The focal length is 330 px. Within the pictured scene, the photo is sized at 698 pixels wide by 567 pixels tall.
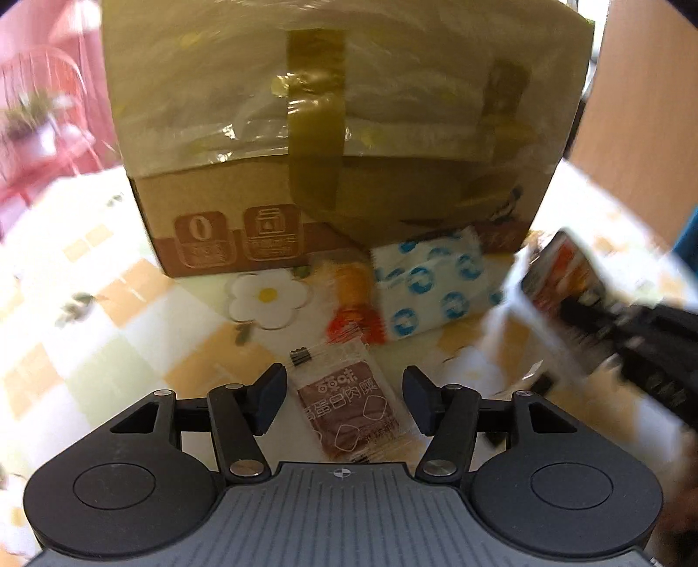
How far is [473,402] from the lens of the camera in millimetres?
88

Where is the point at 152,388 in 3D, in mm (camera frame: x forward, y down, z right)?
(152, 52, -105)

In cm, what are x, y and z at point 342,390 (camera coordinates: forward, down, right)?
(16.3, 4.9, 0.0)

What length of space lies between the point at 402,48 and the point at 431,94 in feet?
0.102

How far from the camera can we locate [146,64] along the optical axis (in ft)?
0.328

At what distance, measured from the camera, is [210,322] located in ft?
0.612

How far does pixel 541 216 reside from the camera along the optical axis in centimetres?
30.2

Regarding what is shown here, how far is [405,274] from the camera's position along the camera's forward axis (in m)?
0.191

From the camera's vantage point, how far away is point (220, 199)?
168 mm

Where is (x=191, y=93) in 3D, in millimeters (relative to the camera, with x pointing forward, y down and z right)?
(119, -95, -71)

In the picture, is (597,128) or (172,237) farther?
(597,128)

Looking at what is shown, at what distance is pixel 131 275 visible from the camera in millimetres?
208

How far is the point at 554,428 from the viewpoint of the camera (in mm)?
71

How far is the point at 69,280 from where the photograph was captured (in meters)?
0.198

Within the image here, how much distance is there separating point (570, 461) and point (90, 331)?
25.2 cm

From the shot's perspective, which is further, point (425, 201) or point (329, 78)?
point (425, 201)

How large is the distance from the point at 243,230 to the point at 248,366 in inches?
3.18

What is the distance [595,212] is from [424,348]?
0.358 meters

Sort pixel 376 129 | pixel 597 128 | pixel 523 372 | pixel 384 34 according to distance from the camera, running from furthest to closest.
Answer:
pixel 597 128, pixel 523 372, pixel 376 129, pixel 384 34

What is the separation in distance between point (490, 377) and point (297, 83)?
0.614 feet

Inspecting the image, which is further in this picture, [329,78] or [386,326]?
[386,326]

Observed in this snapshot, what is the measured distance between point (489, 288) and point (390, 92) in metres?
0.128

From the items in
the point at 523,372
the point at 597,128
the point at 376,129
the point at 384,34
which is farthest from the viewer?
the point at 597,128
